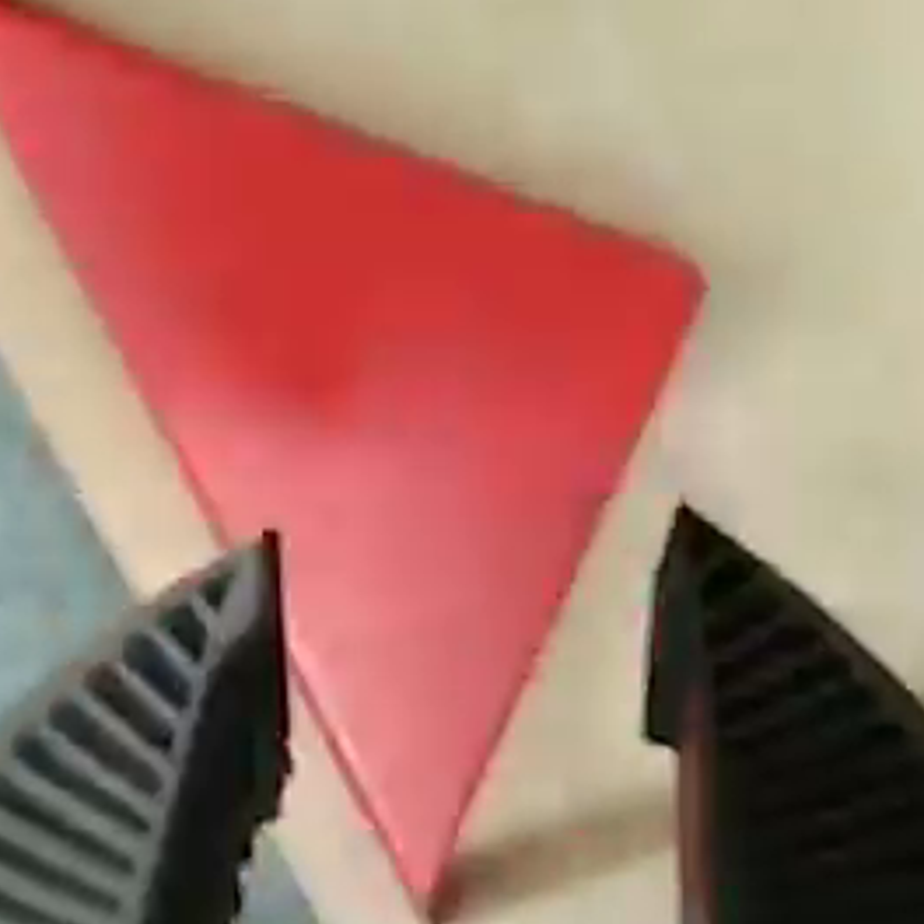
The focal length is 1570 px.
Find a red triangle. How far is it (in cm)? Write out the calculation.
Pixel: (400, 365)
Opposite edges: (178, 450), (597, 224)
Size in pixels = sqrt((597 - 178)^2 + (450 - 224)^2) = 476 px
Physical size ≈ 4.3 cm
Distance from the camera = focal length * physical size / size in pixels = 1570 * 4.3 / 476 = 14.2 cm
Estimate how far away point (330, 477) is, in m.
0.14
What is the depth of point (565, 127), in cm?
13.7
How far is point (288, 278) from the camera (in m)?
0.14
